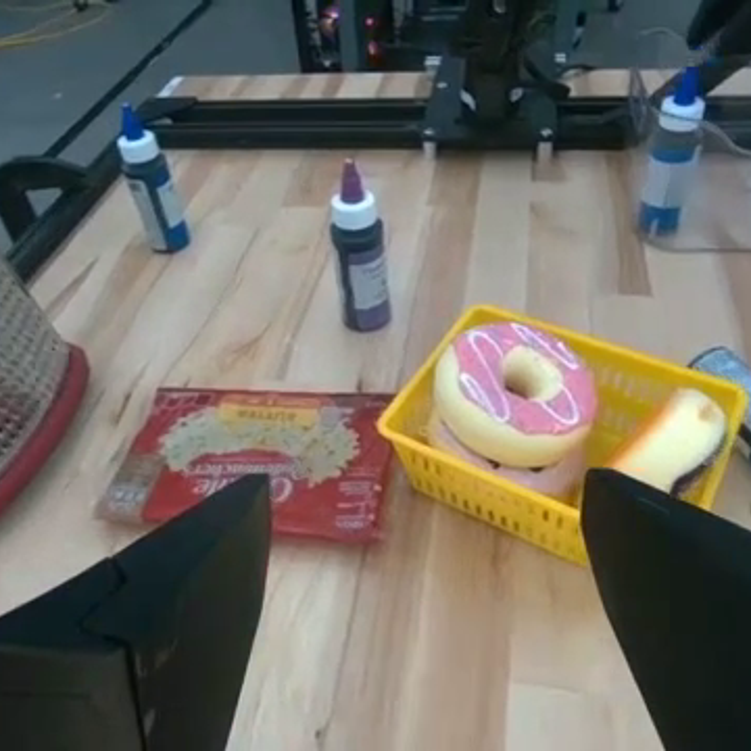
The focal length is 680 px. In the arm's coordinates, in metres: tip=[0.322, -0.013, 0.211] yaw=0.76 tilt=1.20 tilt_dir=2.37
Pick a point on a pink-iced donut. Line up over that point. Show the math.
Pink-iced donut: pixel (522, 386)
Spot straight below the gripper: below the image
Gap right in the image ≈ 0.052 m
Gap up in the image ≈ 0.193 m
Image right, in the arm's axes = (cos(yaw), sin(yaw)) = (cos(0.76), sin(0.76)) = (0.725, 0.689)
Image up, in the arm's axes = (-sin(yaw), cos(yaw)) = (-0.689, 0.725)
Move = gap right × image right + gap up × image up = 0.052 × (0.725, 0.689) + 0.193 × (-0.689, 0.725) = (-0.095, 0.176) m
Target = tip + move = (0.322, -0.013) + (-0.095, 0.176) = (0.227, 0.163) m
Length of the move = √((-0.095)² + 0.176²) = 0.200 m
Lined up before the move (within 0.02 m)? 0.200 ≥ 0.02, so no
